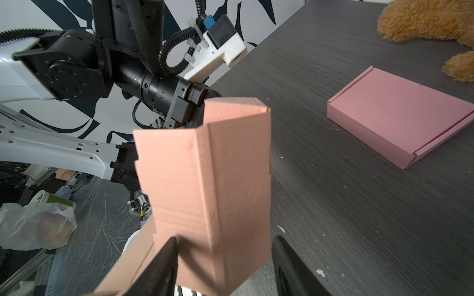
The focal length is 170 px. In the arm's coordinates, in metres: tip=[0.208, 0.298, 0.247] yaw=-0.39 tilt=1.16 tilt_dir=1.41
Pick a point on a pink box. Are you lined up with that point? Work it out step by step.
Pink box: at (399, 115)
Where the gripper would land if lowered vertically: (224, 244)
Error right in the image: about 0.208 m
Error up in the image: about 0.174 m
Image right, in the arm's axes = (cos(yaw), sin(yaw)) = (cos(-0.39), sin(-0.39)) = (0.925, -0.380)
Image up, in the arm's axes = (-sin(yaw), cos(yaw)) = (0.380, 0.925)
Move = error right * image right + error up * image up = 0.208 * (0.925, -0.380) + 0.174 * (0.380, 0.925) = (0.259, 0.082) m
Target = tip + move = (0.208, 0.298) + (0.259, 0.082) = (0.467, 0.380) m
Distance to move = sqrt(0.259^2 + 0.082^2) = 0.272 m
Lined up (within 0.02 m)? 0.272 >= 0.02, so no
